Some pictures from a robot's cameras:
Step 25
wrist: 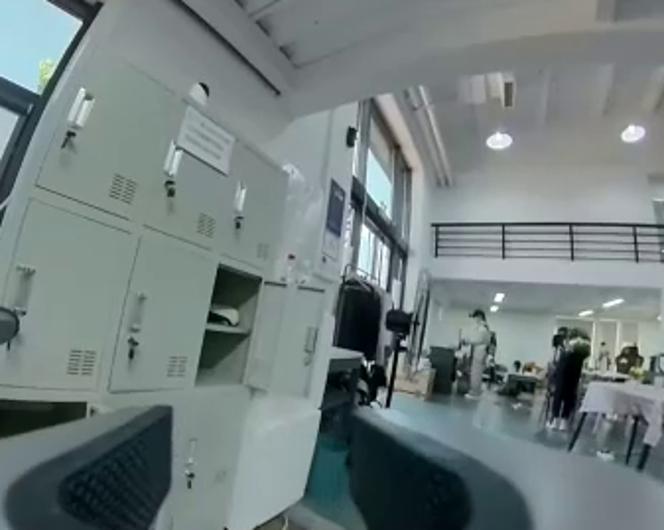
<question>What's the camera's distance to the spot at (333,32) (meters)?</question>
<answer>1.55</answer>
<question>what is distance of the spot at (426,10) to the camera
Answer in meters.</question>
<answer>1.34</answer>
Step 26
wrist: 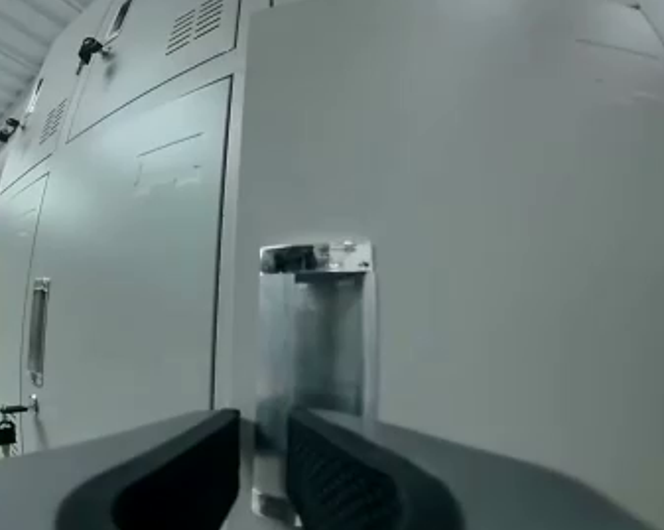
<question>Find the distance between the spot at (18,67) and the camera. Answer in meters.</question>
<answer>1.14</answer>
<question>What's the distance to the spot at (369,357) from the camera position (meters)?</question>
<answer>0.12</answer>
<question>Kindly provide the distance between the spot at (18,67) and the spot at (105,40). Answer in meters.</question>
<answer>2.32</answer>
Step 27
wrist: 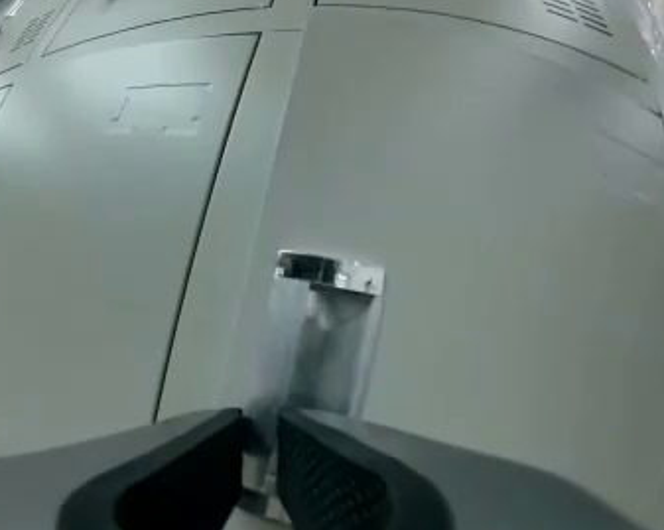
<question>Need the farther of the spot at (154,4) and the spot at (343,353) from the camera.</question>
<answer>spot at (154,4)</answer>
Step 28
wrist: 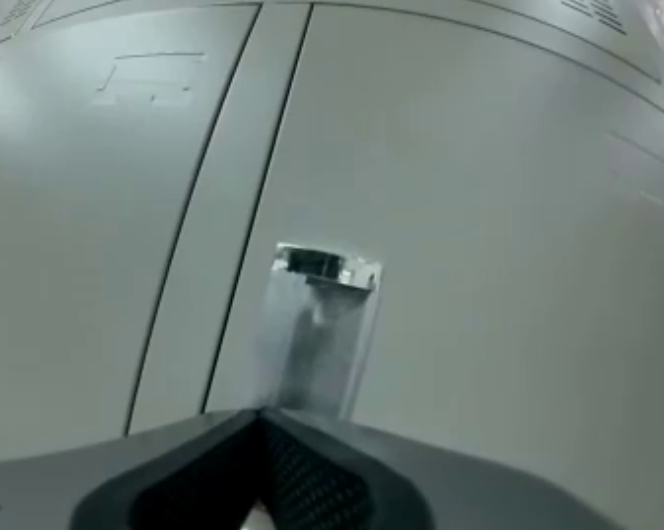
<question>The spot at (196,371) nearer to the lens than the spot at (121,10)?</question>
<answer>yes</answer>
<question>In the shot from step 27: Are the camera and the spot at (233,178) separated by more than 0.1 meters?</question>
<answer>yes</answer>
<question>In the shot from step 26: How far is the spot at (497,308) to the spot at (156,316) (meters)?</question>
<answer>0.19</answer>
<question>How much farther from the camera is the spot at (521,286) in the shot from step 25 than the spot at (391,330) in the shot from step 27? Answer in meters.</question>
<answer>5.07</answer>
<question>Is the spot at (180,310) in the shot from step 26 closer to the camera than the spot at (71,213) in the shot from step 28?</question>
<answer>no</answer>
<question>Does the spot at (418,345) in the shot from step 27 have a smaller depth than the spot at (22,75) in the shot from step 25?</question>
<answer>yes</answer>
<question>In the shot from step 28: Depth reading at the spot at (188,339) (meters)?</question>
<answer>0.11</answer>
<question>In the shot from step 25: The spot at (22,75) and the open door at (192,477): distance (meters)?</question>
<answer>1.84</answer>
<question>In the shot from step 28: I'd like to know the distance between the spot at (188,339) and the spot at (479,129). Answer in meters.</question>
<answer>0.16</answer>
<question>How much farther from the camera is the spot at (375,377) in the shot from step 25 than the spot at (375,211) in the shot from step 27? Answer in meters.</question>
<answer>3.00</answer>
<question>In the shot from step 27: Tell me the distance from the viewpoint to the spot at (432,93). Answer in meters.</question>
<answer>0.15</answer>
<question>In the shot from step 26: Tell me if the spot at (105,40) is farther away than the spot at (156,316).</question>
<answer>yes</answer>
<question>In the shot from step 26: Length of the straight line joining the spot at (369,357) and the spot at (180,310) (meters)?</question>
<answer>0.11</answer>
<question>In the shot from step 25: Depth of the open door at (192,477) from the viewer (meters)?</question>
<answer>0.81</answer>
